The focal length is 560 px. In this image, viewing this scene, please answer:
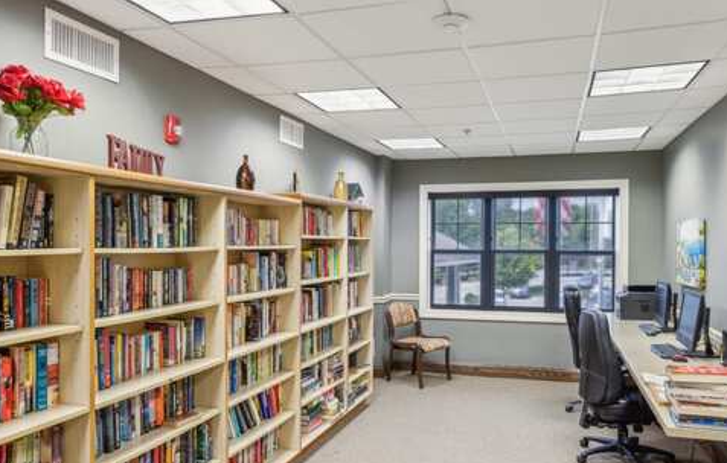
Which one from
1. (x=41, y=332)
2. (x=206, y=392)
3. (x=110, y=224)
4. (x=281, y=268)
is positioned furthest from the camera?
(x=281, y=268)

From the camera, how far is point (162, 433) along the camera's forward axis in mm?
2610

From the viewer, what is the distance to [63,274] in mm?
2173

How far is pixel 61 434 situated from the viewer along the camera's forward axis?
2153mm

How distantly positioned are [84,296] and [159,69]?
56.0 inches

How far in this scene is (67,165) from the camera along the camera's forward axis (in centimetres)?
203

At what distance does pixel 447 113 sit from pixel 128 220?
2563mm

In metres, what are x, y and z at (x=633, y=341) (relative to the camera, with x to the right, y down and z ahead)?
(2.05, 0.84, 4.14)

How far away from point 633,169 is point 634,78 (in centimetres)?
291

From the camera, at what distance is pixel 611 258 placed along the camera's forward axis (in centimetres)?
612

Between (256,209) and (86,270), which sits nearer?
(86,270)

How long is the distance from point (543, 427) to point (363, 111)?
9.53 ft

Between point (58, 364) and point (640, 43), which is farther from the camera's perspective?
point (640, 43)

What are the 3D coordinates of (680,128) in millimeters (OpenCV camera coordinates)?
(2777, -900, 4759)

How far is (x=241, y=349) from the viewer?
3186 mm

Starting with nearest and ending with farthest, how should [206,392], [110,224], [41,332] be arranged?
[41,332] → [110,224] → [206,392]

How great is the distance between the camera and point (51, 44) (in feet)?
7.85

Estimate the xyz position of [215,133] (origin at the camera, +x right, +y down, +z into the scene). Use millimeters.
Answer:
(-914, -611, 3531)

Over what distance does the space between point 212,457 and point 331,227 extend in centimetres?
210

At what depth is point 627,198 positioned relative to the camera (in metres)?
5.94

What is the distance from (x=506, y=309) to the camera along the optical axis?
20.9 feet

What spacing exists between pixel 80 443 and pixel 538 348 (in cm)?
505

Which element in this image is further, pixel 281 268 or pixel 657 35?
pixel 281 268
